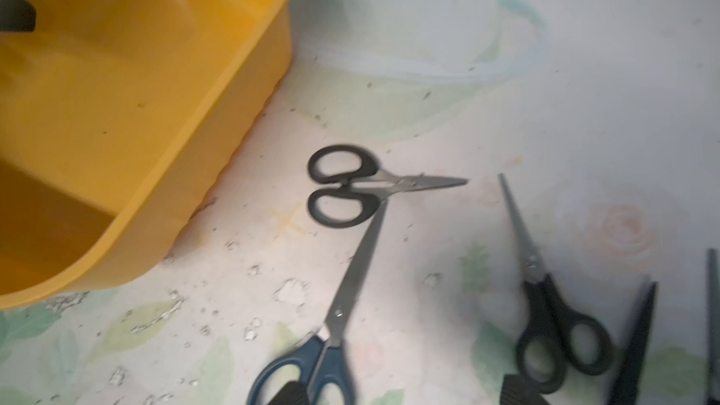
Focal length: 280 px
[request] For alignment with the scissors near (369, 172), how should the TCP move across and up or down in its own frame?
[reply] left 0.8 inches / up 1.0 inches
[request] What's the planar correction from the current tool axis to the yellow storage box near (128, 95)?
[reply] left 8.2 inches / up 2.9 inches
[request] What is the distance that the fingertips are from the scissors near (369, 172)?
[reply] approx. 5.9 inches
